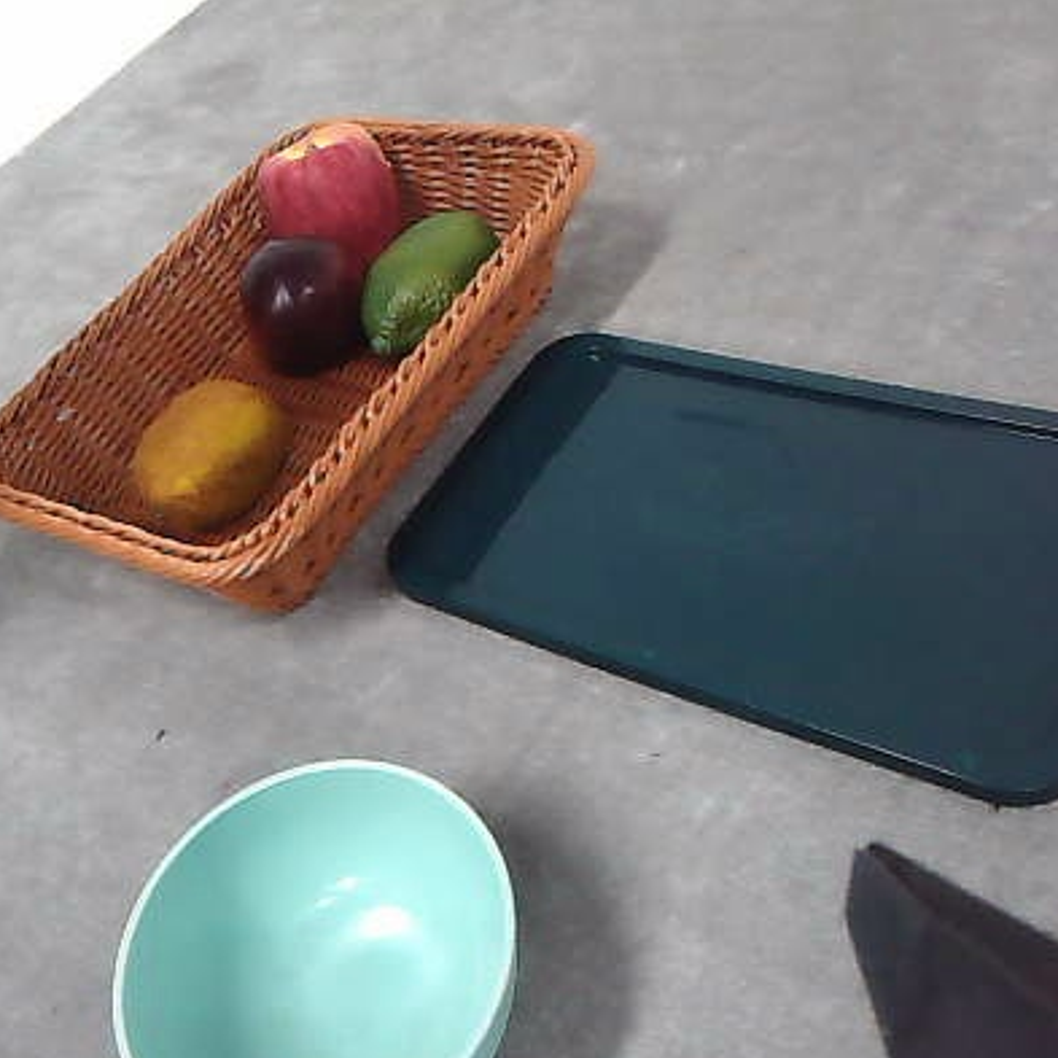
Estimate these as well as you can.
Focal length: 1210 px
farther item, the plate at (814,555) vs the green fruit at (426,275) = The green fruit
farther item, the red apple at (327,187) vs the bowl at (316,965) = The red apple
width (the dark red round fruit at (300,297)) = 5.4 centimetres
